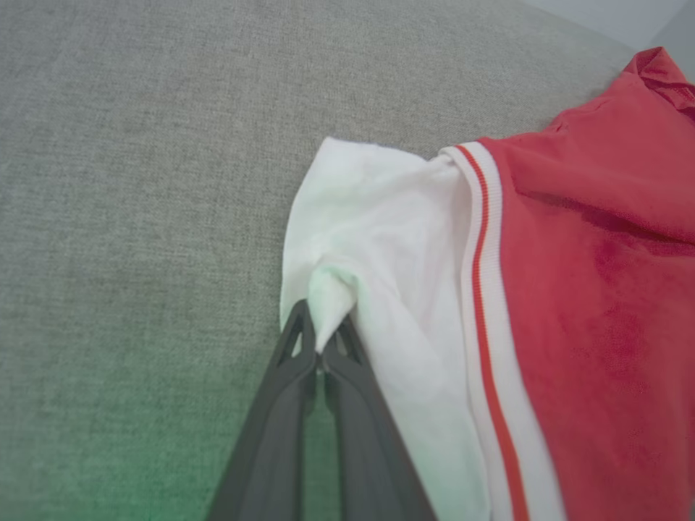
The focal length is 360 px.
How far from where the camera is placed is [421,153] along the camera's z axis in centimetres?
15.6

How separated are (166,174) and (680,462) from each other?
20.3 centimetres

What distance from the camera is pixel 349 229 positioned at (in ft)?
0.411

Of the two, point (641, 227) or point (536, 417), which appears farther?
point (641, 227)

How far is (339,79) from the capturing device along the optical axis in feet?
0.542

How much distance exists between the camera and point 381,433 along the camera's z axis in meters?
0.062

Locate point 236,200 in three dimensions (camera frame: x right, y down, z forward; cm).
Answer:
(-3.9, -2.1, 12.3)

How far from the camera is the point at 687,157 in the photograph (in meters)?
0.222

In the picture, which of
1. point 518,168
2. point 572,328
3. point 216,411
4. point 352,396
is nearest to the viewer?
point 352,396

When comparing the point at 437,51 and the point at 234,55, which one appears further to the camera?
the point at 437,51

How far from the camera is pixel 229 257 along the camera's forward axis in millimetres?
114

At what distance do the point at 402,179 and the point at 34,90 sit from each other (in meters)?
0.138

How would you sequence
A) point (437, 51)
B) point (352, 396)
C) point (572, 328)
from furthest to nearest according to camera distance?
point (437, 51) > point (572, 328) > point (352, 396)

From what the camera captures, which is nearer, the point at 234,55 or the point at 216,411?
the point at 216,411

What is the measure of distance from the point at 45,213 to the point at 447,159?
0.455ft

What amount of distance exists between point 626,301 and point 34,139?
0.761 ft

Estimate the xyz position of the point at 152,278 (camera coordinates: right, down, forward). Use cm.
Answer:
(-6.0, 0.5, 10.5)

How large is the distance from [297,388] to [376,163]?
0.094 metres

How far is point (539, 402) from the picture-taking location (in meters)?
0.122

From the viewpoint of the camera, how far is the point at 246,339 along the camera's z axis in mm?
106

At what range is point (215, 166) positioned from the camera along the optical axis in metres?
0.126

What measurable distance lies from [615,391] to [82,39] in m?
0.247

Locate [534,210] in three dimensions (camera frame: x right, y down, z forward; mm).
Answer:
(81, -22, 159)
